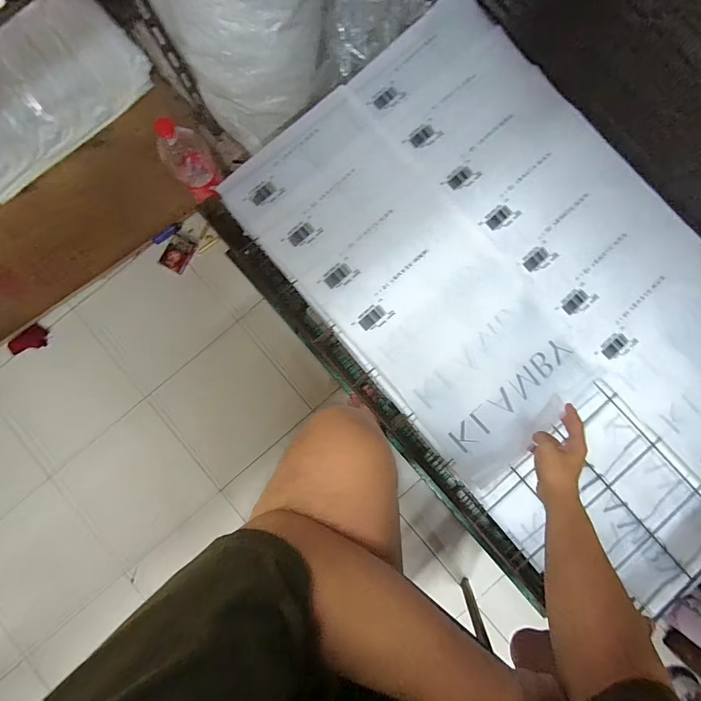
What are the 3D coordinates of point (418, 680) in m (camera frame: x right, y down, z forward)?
(0.049, 0.236, 0.256)

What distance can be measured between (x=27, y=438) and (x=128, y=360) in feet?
1.06

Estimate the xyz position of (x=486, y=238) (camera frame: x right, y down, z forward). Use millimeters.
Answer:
(238, -196, 628)

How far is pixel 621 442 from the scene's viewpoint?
0.62 m

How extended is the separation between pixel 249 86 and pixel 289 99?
92 millimetres

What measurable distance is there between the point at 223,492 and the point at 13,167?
3.188 ft

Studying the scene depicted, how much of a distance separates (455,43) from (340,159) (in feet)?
1.05

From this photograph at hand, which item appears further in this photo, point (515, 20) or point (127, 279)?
point (127, 279)

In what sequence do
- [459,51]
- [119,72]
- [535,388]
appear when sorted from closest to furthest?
[535,388] < [459,51] < [119,72]

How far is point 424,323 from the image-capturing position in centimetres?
61.4

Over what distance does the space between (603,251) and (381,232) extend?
0.39 meters

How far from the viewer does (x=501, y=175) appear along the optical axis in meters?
0.64

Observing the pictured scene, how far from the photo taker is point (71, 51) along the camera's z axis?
2.994ft

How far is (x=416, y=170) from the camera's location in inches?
25.10

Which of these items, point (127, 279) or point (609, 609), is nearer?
point (609, 609)

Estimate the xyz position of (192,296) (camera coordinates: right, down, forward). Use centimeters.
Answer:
(-43.8, -15.0, 99.0)

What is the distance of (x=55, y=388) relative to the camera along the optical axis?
945 mm

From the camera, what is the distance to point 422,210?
63.1 centimetres

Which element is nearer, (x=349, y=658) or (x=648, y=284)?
(x=349, y=658)

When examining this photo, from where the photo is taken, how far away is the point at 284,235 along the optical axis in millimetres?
618

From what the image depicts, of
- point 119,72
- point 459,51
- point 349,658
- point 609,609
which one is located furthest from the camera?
point 119,72

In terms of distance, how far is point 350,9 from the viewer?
814mm

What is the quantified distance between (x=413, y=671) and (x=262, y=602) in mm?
136
